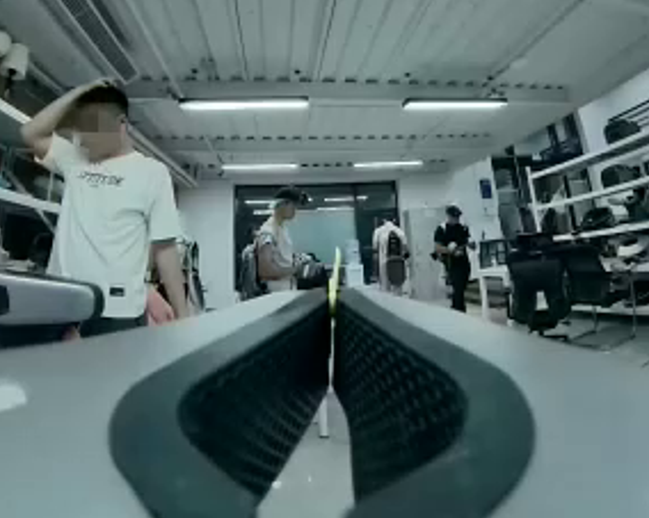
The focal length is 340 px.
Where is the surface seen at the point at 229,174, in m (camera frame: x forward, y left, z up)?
(5.022, 1.435, 1.204)

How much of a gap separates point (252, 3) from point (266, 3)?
102 millimetres

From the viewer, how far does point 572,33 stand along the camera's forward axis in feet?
7.590

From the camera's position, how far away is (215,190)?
4.996 meters

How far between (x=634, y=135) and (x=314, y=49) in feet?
10.463

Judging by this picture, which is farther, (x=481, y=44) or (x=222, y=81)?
(x=222, y=81)

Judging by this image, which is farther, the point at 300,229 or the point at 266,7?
the point at 300,229

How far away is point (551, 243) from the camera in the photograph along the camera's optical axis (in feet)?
9.184

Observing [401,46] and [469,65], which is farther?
[469,65]

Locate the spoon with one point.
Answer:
[334, 295]

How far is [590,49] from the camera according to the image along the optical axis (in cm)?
258.2

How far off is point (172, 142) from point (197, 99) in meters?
2.169

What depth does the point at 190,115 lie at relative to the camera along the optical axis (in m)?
3.859

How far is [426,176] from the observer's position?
17.365ft

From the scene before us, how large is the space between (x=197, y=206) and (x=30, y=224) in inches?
112.16

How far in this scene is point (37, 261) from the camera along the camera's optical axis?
2207 millimetres

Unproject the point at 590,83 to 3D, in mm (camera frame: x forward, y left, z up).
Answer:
(3239, -3376, 1915)

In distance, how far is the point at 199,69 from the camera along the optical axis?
9.426 feet
